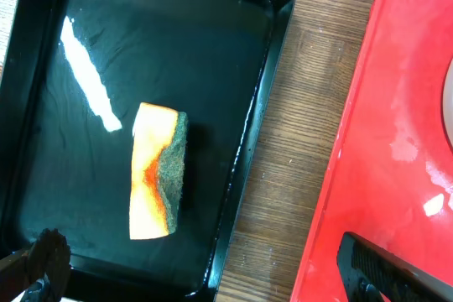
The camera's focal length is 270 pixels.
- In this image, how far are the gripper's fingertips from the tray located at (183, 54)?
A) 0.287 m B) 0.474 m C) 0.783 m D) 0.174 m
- D)
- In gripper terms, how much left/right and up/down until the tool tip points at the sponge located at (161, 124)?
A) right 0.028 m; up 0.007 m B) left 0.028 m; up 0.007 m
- B)
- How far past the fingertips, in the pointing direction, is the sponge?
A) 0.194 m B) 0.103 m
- B)
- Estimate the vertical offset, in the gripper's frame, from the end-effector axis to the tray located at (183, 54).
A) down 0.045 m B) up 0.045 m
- B)
